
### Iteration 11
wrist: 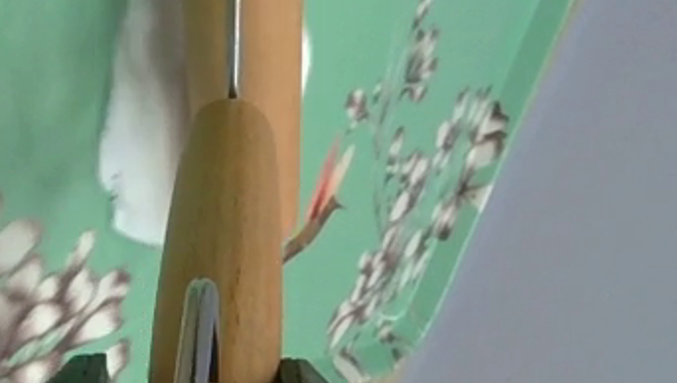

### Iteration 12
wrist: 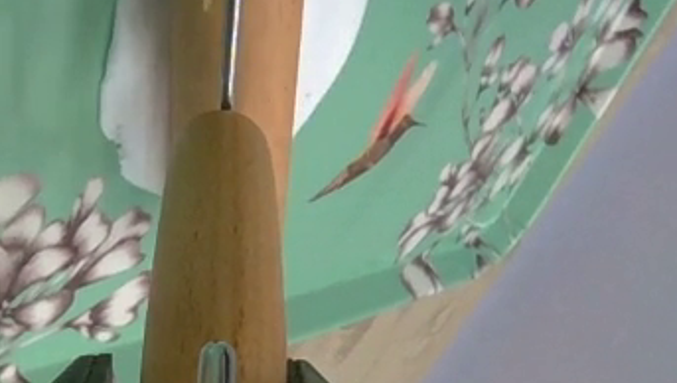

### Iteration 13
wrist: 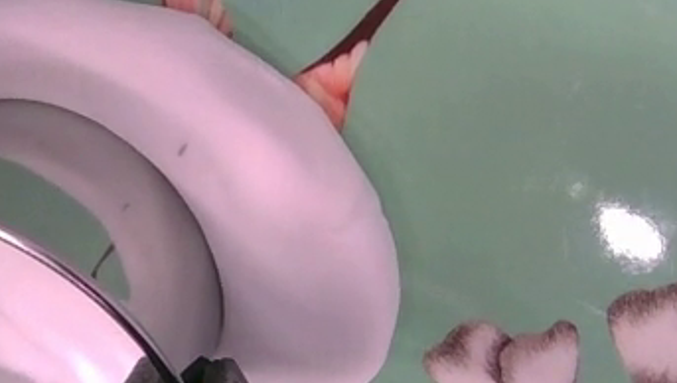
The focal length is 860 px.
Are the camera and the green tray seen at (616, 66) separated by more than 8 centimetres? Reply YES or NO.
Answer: YES
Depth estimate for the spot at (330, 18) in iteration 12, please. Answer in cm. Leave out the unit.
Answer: 26.3
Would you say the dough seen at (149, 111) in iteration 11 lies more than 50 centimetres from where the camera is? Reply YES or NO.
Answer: NO
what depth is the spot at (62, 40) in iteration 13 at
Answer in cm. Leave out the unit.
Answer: 13.5
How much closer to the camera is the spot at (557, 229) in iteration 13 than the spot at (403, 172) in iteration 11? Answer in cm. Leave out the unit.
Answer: 30.0
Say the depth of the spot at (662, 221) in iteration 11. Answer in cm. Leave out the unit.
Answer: 62.8
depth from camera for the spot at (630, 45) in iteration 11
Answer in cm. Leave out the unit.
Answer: 66.6
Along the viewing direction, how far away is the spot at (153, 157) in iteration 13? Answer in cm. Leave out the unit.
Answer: 14.0
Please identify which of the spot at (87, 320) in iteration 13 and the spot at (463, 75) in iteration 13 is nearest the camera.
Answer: spot at (463, 75) in iteration 13
